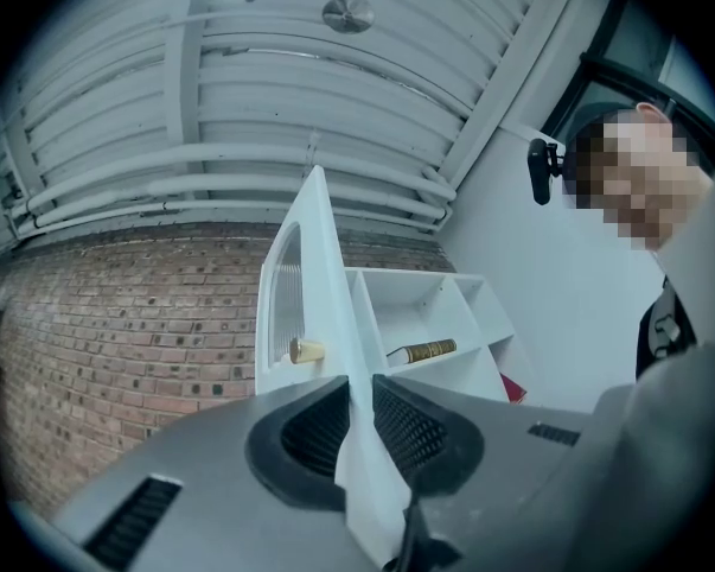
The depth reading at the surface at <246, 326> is 0.631m.
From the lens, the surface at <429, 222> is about 1.335m away.
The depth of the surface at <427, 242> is 1.465m.
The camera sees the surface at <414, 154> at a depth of 1.178m.
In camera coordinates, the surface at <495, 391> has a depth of 0.470m.
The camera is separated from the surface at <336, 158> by 0.787m.
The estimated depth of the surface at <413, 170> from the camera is 1.312m.
